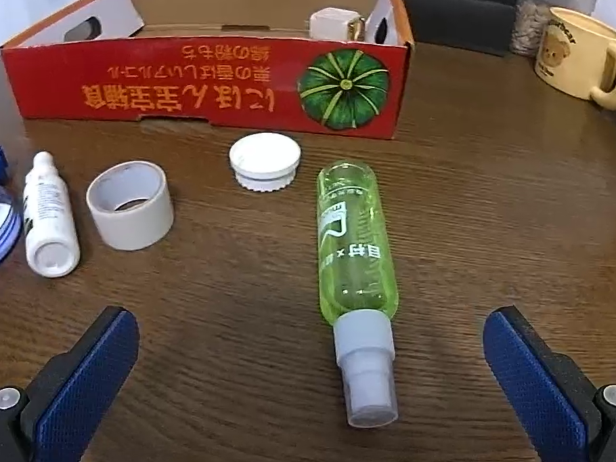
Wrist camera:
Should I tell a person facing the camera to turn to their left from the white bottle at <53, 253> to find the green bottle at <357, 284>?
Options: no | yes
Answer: yes
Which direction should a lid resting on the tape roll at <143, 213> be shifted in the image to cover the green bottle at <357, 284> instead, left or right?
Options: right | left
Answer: right
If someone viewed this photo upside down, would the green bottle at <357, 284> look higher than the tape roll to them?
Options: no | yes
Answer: yes
